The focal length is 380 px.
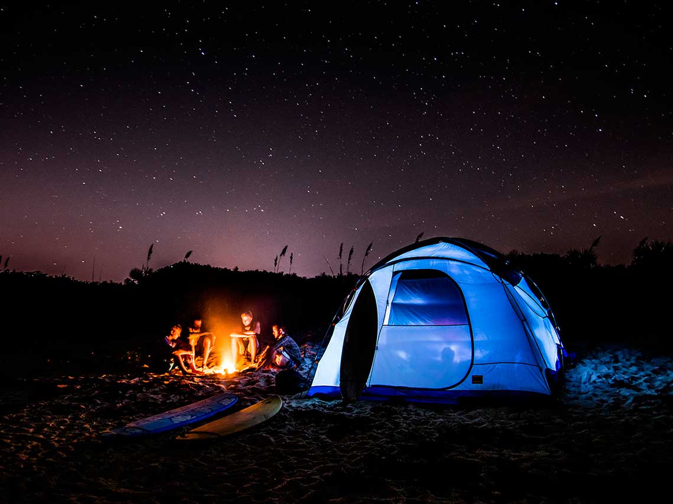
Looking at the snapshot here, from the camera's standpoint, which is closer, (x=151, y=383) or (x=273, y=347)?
(x=151, y=383)

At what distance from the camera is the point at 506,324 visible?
19.8ft

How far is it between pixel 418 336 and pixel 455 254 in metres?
1.52

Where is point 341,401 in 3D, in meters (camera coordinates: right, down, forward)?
(0.08, 2.42, 6.08)

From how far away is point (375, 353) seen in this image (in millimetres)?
6392

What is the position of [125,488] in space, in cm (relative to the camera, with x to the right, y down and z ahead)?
(-180, 203, 322)

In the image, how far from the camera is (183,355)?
8.05m

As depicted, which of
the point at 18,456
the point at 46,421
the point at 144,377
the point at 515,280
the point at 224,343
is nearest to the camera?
the point at 18,456

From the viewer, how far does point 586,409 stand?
5.18 meters

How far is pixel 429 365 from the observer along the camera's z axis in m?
6.22

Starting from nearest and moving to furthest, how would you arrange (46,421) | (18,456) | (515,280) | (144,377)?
(18,456), (46,421), (515,280), (144,377)

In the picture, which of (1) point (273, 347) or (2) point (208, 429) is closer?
(2) point (208, 429)

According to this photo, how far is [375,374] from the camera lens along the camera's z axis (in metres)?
6.34

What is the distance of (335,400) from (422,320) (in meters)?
1.98

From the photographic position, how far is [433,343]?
20.7 ft

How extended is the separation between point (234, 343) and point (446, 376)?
4976mm

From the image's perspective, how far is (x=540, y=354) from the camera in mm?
5754

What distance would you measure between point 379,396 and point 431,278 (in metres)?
2.20

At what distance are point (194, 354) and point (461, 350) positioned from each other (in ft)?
19.2

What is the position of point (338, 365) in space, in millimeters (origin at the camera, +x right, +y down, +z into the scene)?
(39, 1882, 6236)

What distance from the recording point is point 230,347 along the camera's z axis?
29.6ft

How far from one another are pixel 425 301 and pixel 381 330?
2.99ft

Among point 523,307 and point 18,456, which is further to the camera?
point 523,307
